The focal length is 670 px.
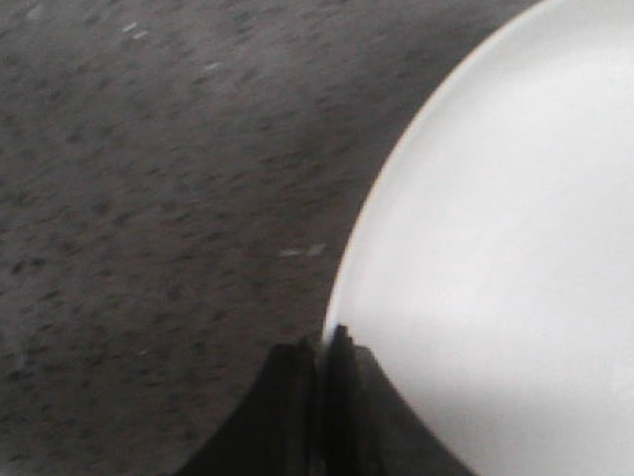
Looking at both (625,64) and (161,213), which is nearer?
(625,64)

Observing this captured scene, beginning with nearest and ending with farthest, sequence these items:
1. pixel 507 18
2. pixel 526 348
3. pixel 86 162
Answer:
pixel 526 348 < pixel 86 162 < pixel 507 18

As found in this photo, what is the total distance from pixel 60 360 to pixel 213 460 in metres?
0.117

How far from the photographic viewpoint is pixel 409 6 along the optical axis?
0.752 feet

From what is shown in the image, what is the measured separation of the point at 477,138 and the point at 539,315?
0.046 m

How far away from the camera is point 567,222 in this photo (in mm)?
168

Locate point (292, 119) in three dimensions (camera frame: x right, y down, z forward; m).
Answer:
(-0.008, -0.038, 0.212)

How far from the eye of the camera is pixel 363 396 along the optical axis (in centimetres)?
10.1

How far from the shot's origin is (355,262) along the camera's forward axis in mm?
151

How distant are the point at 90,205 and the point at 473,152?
107 mm

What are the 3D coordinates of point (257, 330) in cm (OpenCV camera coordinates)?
(-1.8, 2.8, 19.9)

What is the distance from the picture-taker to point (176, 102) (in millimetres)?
202

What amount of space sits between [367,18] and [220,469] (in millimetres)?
179

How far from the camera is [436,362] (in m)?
0.157

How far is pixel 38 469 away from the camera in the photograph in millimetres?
178

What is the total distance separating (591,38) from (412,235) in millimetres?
68

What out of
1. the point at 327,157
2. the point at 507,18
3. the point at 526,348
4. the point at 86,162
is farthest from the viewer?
the point at 507,18

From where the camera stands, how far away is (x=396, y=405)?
0.098m

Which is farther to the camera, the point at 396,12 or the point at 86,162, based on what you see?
the point at 396,12

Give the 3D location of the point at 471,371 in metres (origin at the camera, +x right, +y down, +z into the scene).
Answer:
(0.037, 0.032, 0.159)

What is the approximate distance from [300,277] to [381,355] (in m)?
0.060

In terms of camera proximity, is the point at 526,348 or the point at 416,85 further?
the point at 416,85

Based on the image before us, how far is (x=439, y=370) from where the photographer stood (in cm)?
15.7
